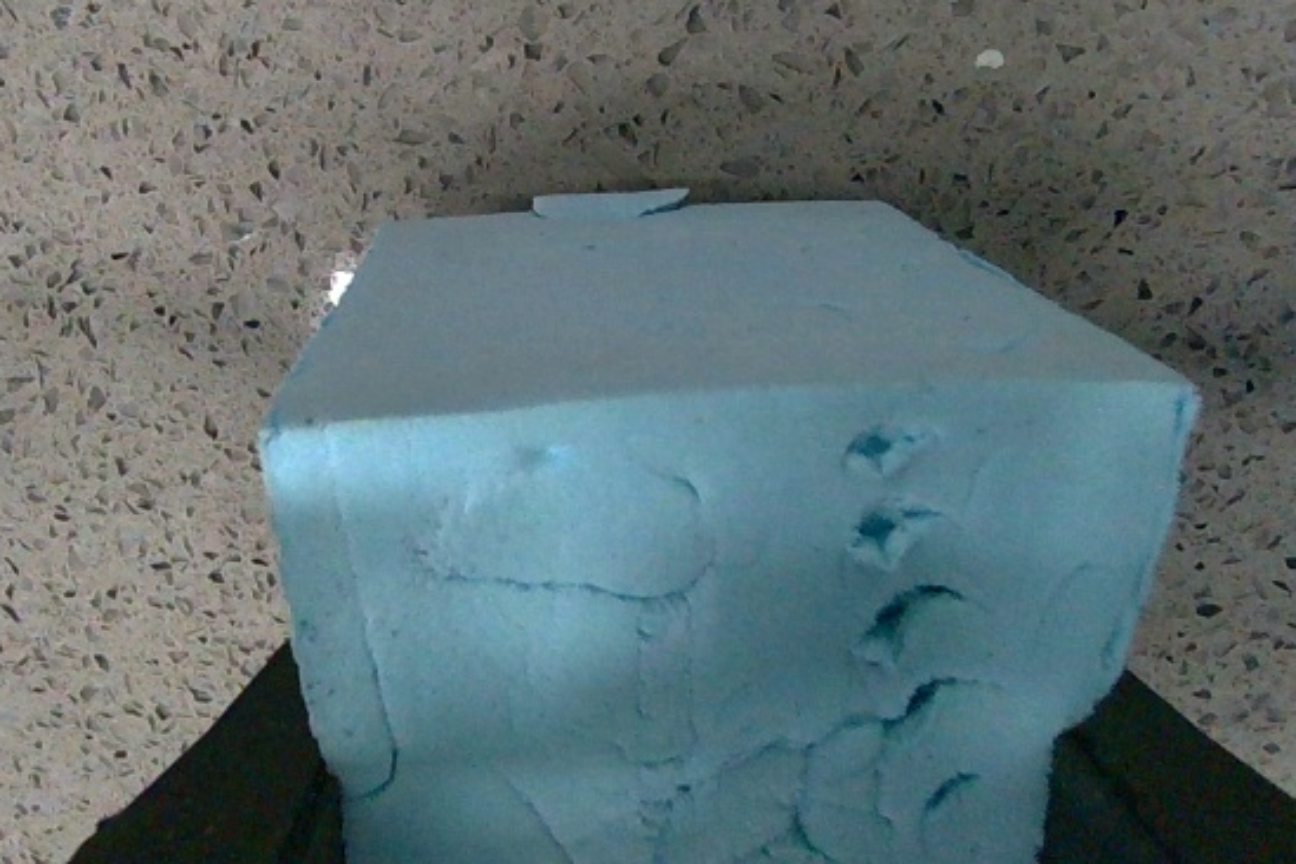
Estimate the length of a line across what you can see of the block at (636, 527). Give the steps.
Actual size: about 5.8 cm
Edge pixels: (275, 527), (1167, 527)
Size in the image = 1167 - 275 = 892 px
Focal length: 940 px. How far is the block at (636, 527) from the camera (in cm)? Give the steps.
Depth = focal length * actual size / size in the image = 940 * 5.8 / 892 = 6.1 cm
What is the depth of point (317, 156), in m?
0.114
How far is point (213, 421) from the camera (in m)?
0.124
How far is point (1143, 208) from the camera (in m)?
0.106
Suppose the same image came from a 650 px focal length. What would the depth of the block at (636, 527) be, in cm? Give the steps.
Depth = focal length * actual size / size in the image = 650 * 5.8 / 892 = 4.2 cm
